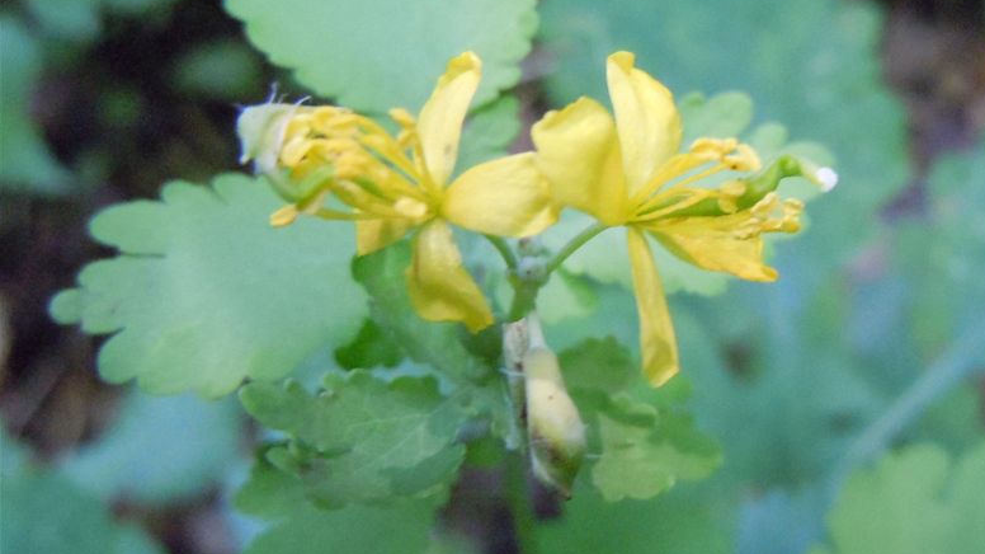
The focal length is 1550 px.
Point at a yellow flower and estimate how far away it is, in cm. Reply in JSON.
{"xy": [659, 193], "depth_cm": 10.2}
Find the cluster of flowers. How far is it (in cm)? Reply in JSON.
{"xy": [529, 188], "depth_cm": 9.6}
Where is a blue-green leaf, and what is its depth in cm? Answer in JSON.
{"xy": [213, 289], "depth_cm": 10.9}
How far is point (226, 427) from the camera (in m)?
0.180
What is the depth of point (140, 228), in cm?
11.0
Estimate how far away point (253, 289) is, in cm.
11.0
